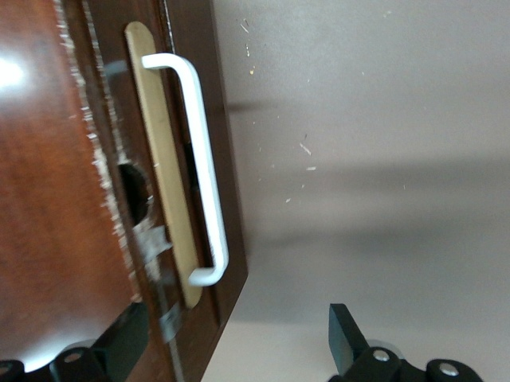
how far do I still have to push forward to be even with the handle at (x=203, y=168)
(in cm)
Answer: 4.4 cm.
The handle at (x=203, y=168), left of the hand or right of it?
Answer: Left.
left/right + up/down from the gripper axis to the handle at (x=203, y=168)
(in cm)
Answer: 2.5 cm left, 7.6 cm up.
